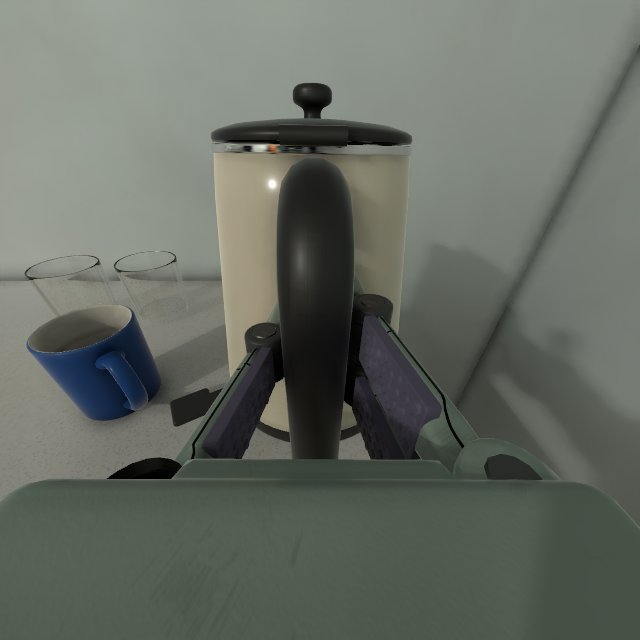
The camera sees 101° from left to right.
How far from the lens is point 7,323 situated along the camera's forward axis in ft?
1.307

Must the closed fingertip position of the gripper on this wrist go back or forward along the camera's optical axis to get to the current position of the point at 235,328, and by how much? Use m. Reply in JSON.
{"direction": "forward", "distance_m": 0.047}

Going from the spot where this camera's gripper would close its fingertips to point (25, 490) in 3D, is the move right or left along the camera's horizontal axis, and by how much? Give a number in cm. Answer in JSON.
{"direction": "left", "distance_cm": 3.6}

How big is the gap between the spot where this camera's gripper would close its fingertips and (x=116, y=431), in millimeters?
265

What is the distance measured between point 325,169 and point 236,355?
148 millimetres

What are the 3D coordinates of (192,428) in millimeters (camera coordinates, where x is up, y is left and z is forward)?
(-110, 129, 263)

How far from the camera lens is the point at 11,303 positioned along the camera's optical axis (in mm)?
445

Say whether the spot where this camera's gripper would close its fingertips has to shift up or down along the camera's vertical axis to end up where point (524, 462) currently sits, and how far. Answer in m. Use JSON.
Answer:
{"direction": "down", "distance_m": 0.027}

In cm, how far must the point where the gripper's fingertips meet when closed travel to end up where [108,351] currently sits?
21.3

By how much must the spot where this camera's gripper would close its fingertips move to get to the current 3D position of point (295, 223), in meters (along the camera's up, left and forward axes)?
(0.021, 0.005, -0.061)

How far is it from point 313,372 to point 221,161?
12.1 centimetres

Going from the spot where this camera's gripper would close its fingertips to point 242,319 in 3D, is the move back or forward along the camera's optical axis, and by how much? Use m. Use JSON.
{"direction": "forward", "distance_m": 0.036}

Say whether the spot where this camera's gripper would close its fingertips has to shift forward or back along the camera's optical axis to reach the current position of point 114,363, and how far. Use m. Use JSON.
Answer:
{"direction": "forward", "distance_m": 0.088}

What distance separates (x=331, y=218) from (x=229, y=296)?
12.0cm

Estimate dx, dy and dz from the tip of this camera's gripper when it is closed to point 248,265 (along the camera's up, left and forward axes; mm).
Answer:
(26, 38, 15)

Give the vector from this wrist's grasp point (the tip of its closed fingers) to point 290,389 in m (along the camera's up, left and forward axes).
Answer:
(-0.029, 0.008, -0.039)

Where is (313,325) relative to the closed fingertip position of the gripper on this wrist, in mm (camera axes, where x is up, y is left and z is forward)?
(-6, 0, -57)

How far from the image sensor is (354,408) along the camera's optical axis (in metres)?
0.101

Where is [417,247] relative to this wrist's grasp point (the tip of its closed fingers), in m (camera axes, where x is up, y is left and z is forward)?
(0.140, -0.197, 0.388)

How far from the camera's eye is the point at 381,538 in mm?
30
